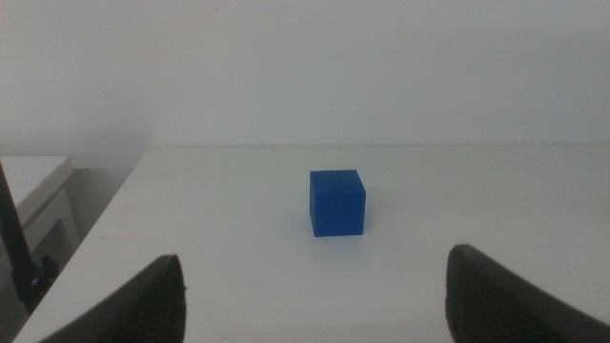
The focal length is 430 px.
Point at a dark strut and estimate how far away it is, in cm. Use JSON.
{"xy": [21, 243], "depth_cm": 46.3}
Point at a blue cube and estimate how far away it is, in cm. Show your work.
Position in the image: (336, 203)
Opposite edges: (337, 171), (337, 235)
Span in the image = 235 − 171 = 64 px
Real span ≈ 6.7 cm
Distance = focal length × real span / span in the image = 430 × 6.7 / 64 = 45.0 cm
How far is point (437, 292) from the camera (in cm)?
36.5
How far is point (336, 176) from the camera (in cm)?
44.2
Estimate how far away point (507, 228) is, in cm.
45.0
